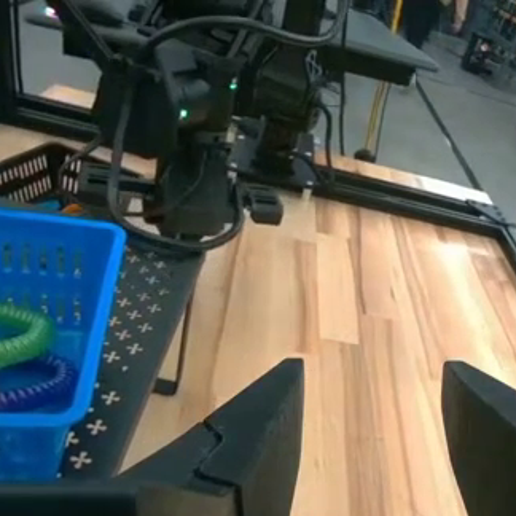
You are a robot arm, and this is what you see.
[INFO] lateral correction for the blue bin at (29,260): left
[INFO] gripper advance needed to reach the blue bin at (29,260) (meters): 0.123
